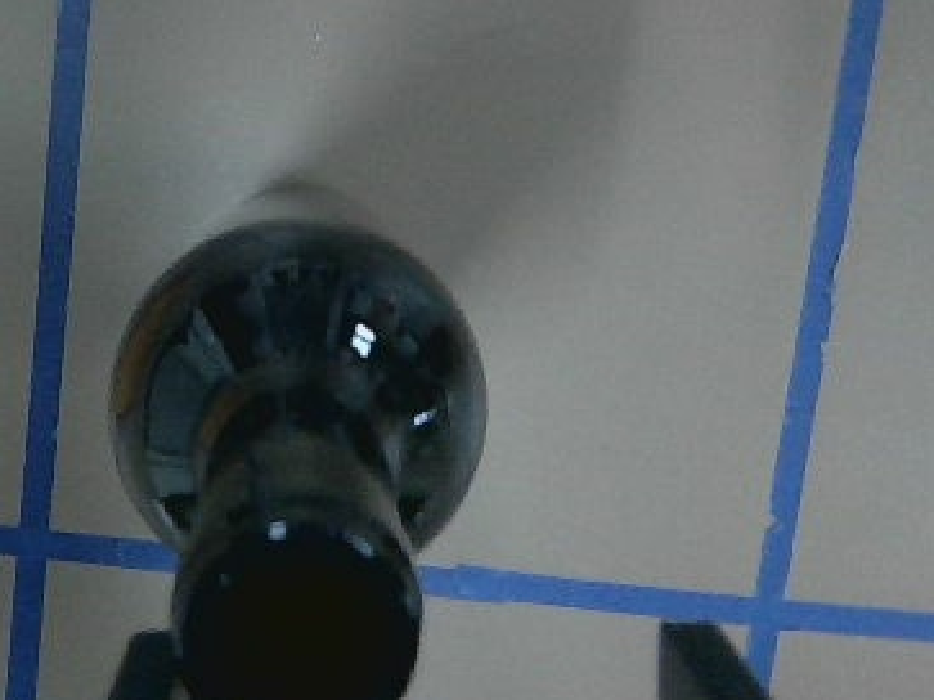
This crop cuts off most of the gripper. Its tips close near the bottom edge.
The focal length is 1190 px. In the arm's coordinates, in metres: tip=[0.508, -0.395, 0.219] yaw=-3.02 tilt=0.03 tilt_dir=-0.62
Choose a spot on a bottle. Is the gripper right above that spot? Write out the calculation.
Bottle: at (299, 400)
Where the gripper would land: (407, 544)
Offset right in the image: about -0.018 m
Offset up in the image: about 0.032 m
Image right, in the arm's axes = (cos(yaw), sin(yaw)) = (cos(-3.02), sin(-3.02)) = (-0.993, -0.121)
Image up, in the arm's axes = (-sin(yaw), cos(yaw)) = (0.121, -0.993)
Move = offset right * image right + offset up * image up = -0.018 * (-0.993, -0.121) + 0.032 * (0.121, -0.993) = (0.022, -0.030) m
Goal = tip + move = (0.508, -0.395) + (0.022, -0.030) = (0.530, -0.425) m
Distance to move = sqrt(0.022^2 + (-0.030)^2) = 0.037 m
Lined up (within 0.02 m)? 0.037 >= 0.02, so no
